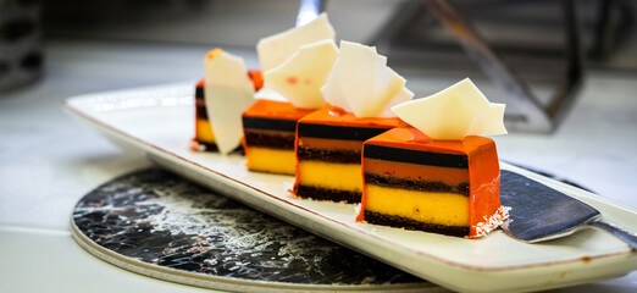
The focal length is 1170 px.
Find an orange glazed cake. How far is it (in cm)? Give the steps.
Location: (437, 166)
Endpoints: (393, 226), (486, 98)
Size in pixels = √((486 − 393)² + (226 − 98)²) = 158 px
True size ≈ 6.4 cm
Depth = focal length × true size / size in pixels = 1170 × 6.4 / 158 = 47.4 cm
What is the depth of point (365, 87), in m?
0.506
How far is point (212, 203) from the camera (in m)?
0.572
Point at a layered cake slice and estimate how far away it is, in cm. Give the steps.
Location: (347, 123)
Endpoints: (314, 198), (375, 49)
Size in pixels = √((375 − 314)² + (198 − 49)²) = 161 px
True size ≈ 7.1 cm
Depth = focal length × true size / size in pixels = 1170 × 7.1 / 161 = 51.6 cm
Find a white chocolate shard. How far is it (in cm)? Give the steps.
Location: (454, 114)
Endpoints: (392, 110), (503, 114)
Size in pixels = √((503 − 392)² + (114 − 110)²) = 111 px
True size ≈ 4.5 cm
Depth = focal length × true size / size in pixels = 1170 × 4.5 / 111 = 47.4 cm
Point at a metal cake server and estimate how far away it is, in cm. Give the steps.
Location: (548, 211)
Endpoints: (500, 197), (636, 239)
Size in pixels = √((636 − 500)² + (239 − 197)²) = 142 px
True size ≈ 5.8 cm
Depth = focal length × true size / size in pixels = 1170 × 5.8 / 142 = 47.8 cm
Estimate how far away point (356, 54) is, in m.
0.505
